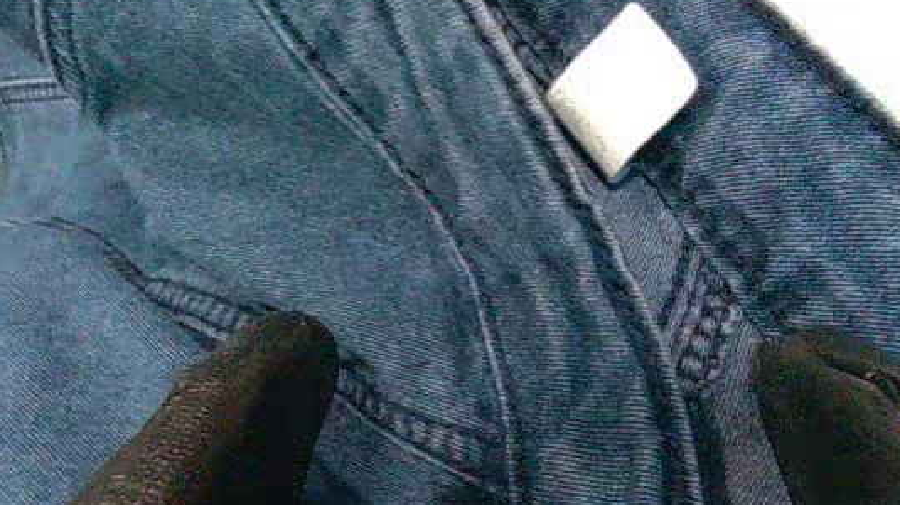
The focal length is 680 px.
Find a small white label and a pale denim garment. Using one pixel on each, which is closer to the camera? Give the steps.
Small white label: at (622, 88), depth ~ 10.4 cm
Pale denim garment: at (248, 105), depth ~ 12.5 cm
Comparison: 10.4 < 12.5
Closer to the camera: small white label
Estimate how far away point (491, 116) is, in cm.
10.6
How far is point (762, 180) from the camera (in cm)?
10.3
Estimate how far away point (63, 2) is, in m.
0.126
